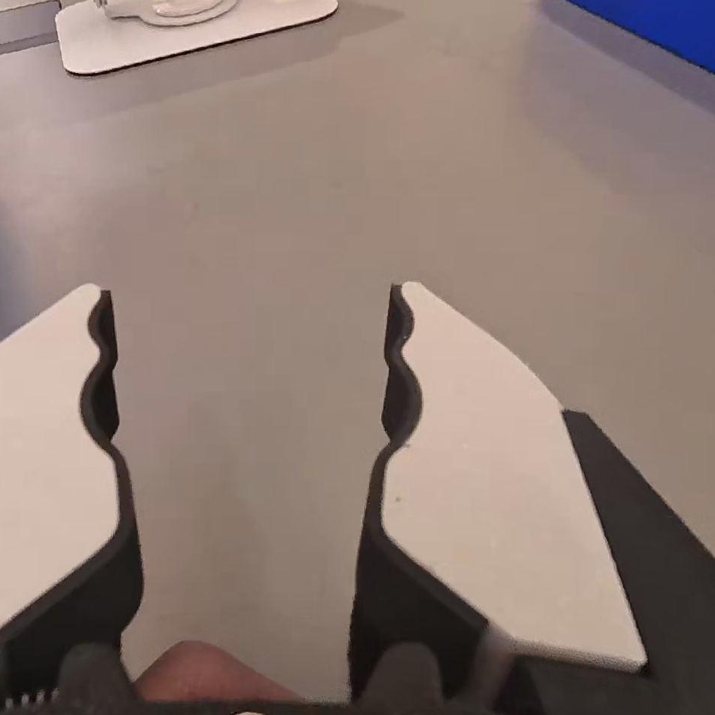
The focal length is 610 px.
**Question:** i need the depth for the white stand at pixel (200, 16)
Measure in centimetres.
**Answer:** about 46.9 cm

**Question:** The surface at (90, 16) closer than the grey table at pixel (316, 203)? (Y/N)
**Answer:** N

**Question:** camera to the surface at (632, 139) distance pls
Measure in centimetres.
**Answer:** about 34.3 cm

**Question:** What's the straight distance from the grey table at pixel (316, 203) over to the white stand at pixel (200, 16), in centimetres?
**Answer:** about 27.6 cm

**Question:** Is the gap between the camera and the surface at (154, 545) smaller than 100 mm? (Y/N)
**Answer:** N

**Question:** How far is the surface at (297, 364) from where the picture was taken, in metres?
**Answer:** about 0.240 m

